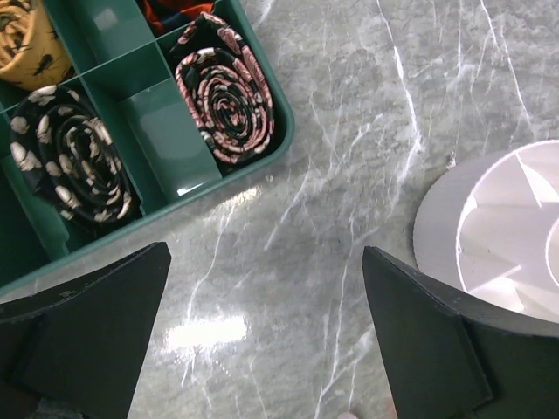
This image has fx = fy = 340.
Can you confirm the jaws are lined up with the green tray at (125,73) to within 0.05 m?
(a) No
(b) Yes
(a) No
